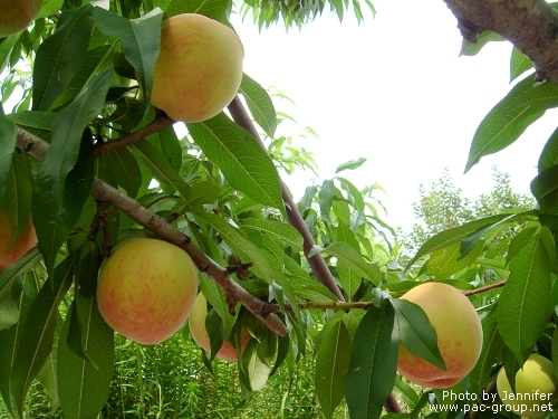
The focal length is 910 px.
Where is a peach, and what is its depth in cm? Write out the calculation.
Location: (196, 67)
Edge pixels: (185, 121), (205, 17)
Apparent size = sqrt((205 - 185)**2 + (121 - 17)**2) = 106 px
True size ~ 7.0 cm
Depth = focal length * true size / apparent size = 910 * 7.0 / 106 = 60.1 cm
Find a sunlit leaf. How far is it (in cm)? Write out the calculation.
Location: (526, 298)
Edge pixels: (520, 363), (537, 235)
Apparent size = sqrt((537 - 520)**2 + (363 - 235)**2) = 129 px
True size ~ 10.4 cm
Depth = focal length * true size / apparent size = 910 * 10.4 / 129 = 73.4 cm
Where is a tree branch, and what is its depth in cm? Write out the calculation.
Location: (169, 236)
Edge pixels: (19, 129), (287, 330)
Apparent size = sqrt((287 - 19)**2 + (330 - 129)**2) = 335 px
True size ~ 23.9 cm
Depth = focal length * true size / apparent size = 910 * 23.9 / 335 = 64.9 cm
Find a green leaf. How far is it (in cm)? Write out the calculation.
Location: (66, 169)
Edge pixels: (48, 269), (102, 73)
Apparent size = sqrt((102 - 48)**2 + (269 - 73)**2) = 203 px
True size ~ 12.4 cm
Depth = focal length * true size / apparent size = 910 * 12.4 / 203 = 55.6 cm
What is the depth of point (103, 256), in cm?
65.9
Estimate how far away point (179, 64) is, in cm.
59.4
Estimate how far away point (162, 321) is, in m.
0.651
